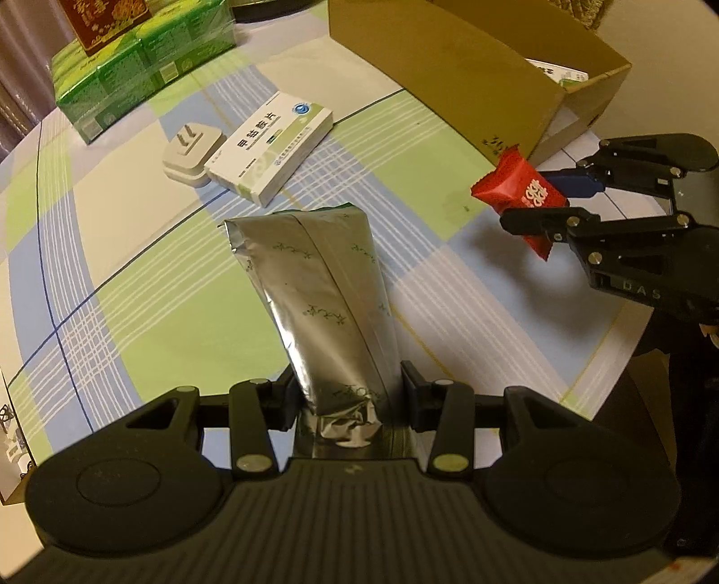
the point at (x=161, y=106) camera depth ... 0.334m
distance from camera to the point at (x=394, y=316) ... 0.265m
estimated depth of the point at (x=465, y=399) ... 0.090m
